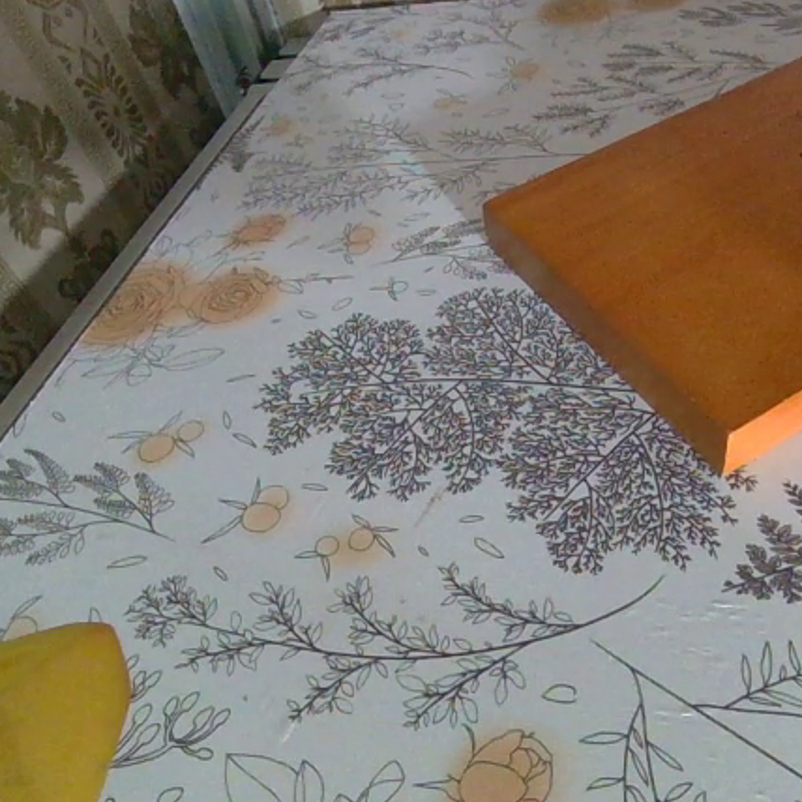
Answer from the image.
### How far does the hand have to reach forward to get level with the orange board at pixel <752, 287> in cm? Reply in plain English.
Still 12.1 cm.

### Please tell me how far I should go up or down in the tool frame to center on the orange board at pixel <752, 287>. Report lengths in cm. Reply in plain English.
1.0 cm up.

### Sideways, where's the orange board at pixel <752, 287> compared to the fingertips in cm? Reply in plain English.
It's 7.4 cm right.

